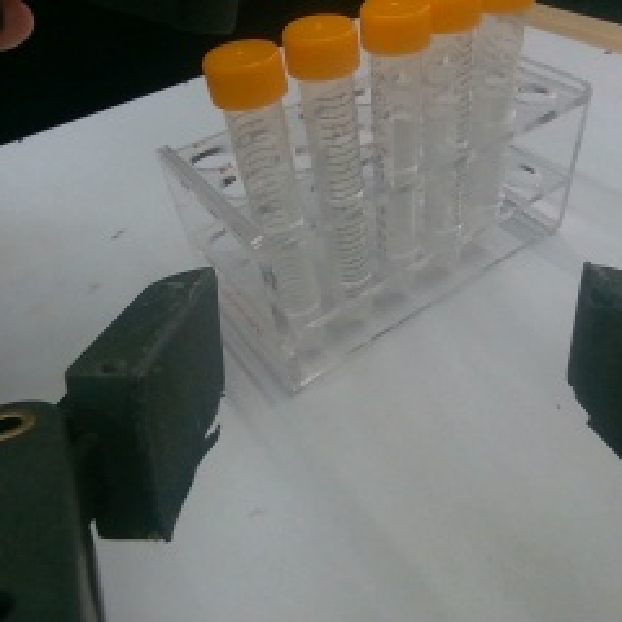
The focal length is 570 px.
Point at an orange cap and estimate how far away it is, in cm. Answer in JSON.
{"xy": [244, 71], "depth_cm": 14.0}
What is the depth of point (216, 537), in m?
0.180
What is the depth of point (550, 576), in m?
0.164
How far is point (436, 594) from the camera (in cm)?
16.3
